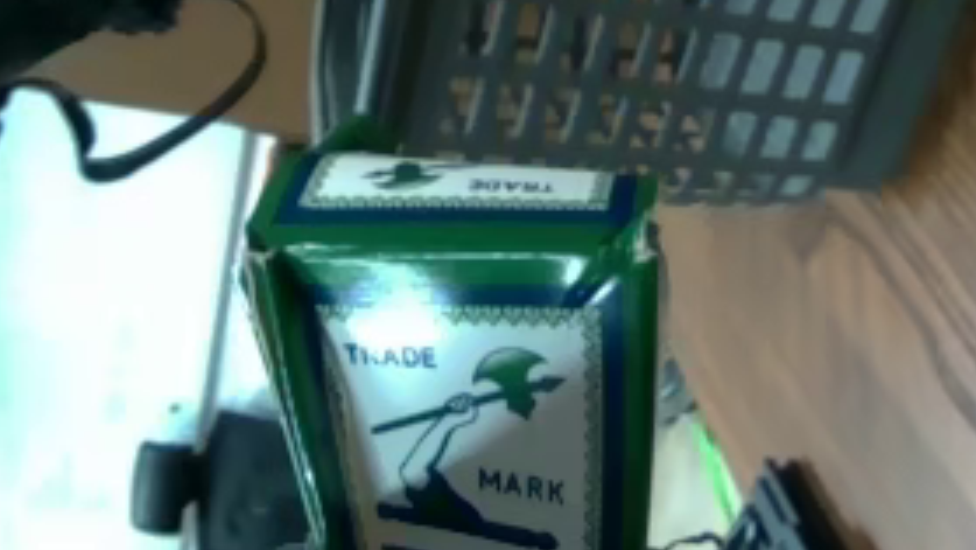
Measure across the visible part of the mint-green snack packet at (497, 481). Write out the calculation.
Real size ≈ 2.5 cm
Endpoints: (302, 481), (645, 481)
Size in pixels = 645 − 302 = 343 px
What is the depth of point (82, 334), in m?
2.957
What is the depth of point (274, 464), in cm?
292.9
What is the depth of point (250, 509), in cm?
292.4
